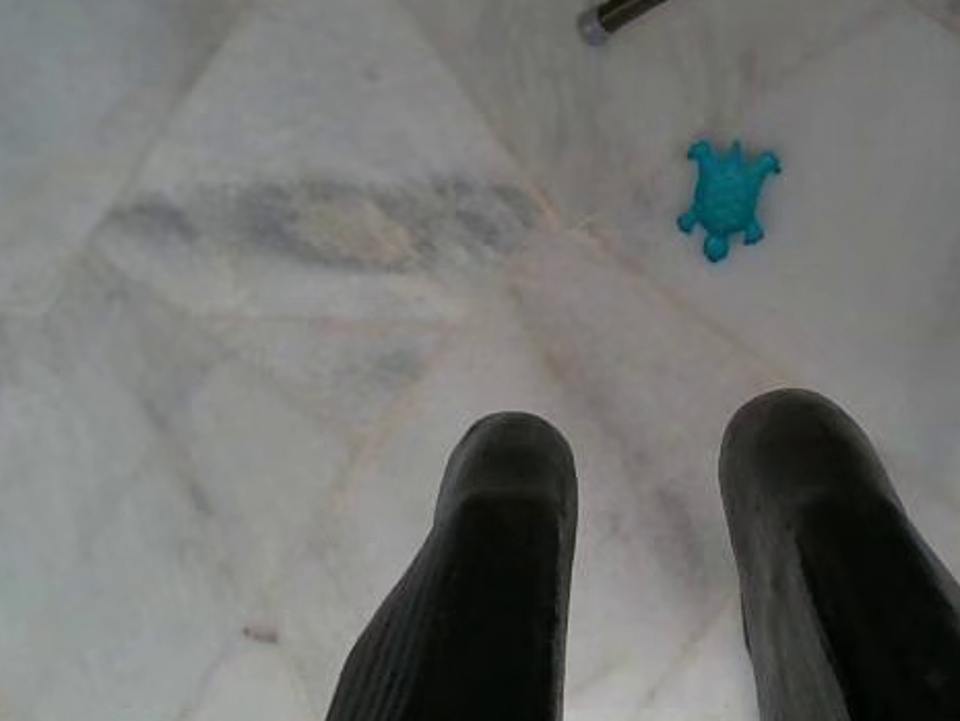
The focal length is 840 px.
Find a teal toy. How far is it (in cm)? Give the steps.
Position in the image: (733, 178)
Opposite edges: (719, 260), (736, 141)
Size in pixels = √((736 − 719)² + (260 − 141)²) = 120 px
Actual size ≈ 9.3 cm
Depth = focal length × actual size / size in pixels = 840 × 9.3 / 120 = 65.1 cm
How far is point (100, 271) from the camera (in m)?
0.752
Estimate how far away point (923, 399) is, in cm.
64.4
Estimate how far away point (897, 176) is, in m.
0.652
